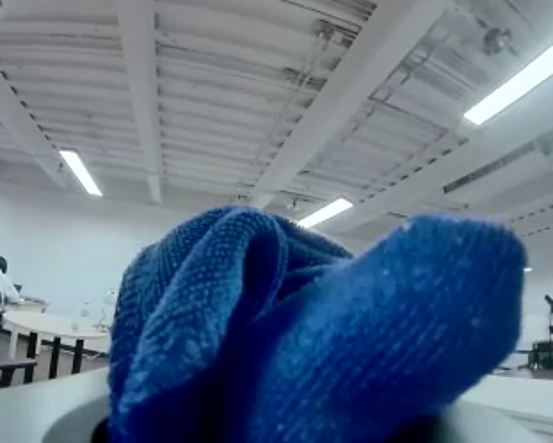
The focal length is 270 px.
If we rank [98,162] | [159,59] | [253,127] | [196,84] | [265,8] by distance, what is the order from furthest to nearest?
[98,162] → [253,127] → [196,84] → [159,59] → [265,8]

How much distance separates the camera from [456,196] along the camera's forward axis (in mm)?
3020

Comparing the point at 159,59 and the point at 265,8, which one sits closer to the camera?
the point at 265,8

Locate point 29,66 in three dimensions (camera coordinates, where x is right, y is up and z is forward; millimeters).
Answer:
(-2036, 1333, 1477)

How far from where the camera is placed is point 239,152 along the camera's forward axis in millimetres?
2834

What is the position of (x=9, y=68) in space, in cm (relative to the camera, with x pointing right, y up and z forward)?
(-228.0, 136.7, 143.7)

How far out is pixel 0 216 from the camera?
2468mm

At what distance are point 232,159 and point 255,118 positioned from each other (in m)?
0.754

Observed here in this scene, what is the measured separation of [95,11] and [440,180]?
341.6 cm

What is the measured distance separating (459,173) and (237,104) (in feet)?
7.471

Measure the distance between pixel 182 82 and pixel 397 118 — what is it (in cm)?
185.6

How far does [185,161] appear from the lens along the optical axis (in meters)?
3.004

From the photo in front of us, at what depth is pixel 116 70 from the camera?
170.1 centimetres

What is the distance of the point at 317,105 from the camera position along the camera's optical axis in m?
2.032

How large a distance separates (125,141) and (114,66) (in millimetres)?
1110

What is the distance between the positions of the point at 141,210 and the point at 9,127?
1.913m

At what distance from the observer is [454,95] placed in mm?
1918

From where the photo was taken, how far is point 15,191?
2.600 meters

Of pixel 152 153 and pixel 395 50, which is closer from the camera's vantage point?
pixel 395 50

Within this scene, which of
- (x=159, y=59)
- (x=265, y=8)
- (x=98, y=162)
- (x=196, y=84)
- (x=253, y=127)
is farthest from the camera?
(x=98, y=162)

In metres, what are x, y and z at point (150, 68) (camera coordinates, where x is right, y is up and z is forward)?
(-0.848, 1.077, 1.571)

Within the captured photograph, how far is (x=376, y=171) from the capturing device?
3148 millimetres

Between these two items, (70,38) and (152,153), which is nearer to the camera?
(70,38)
